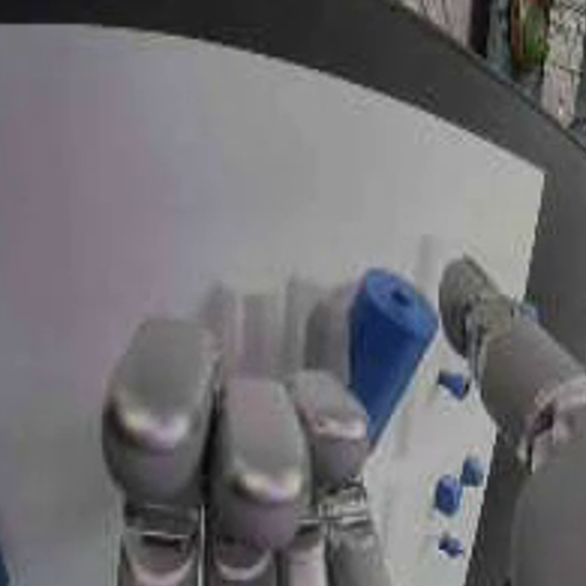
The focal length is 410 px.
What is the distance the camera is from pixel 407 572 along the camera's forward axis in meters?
0.269

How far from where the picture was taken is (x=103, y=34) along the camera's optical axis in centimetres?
10.5

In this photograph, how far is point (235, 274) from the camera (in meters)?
0.144

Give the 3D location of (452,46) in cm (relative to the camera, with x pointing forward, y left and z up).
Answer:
(18.7, -7.4, 10.5)

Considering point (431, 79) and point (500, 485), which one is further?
point (500, 485)

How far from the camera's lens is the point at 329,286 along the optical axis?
0.558 feet

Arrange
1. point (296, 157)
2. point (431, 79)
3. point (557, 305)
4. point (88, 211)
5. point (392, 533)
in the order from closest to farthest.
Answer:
point (88, 211) < point (296, 157) < point (431, 79) < point (392, 533) < point (557, 305)

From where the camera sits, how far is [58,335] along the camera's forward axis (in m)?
0.112

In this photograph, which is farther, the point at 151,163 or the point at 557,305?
the point at 557,305

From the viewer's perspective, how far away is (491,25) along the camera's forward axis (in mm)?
1235

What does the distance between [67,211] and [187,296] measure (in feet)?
0.144

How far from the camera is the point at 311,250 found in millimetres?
161

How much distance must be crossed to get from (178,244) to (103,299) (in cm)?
2.7

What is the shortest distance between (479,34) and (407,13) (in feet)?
4.872

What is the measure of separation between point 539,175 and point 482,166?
0.093 m

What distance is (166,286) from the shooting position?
0.427ft

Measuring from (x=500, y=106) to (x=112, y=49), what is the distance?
0.696 ft

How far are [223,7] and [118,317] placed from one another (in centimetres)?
8.2

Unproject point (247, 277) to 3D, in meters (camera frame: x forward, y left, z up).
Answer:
(0.147, 0.016, 0.004)

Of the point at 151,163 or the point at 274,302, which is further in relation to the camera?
the point at 274,302

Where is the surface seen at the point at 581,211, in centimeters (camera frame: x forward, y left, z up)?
(35.9, -29.8, 8.6)

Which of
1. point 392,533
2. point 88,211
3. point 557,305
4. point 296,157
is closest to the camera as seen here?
point 88,211

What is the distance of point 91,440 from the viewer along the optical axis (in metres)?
0.122
